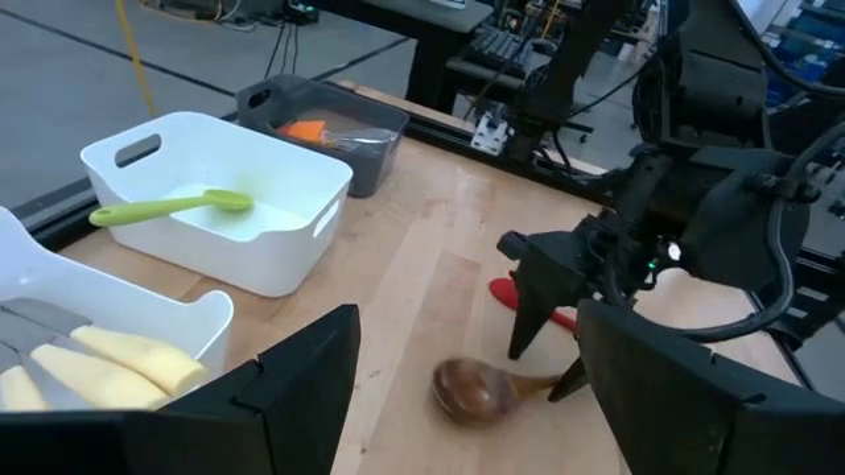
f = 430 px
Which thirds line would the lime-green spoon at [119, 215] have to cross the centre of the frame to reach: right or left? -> right
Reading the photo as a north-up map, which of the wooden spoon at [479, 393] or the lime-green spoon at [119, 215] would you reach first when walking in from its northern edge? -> the lime-green spoon
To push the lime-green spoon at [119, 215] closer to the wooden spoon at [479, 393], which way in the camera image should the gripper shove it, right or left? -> right
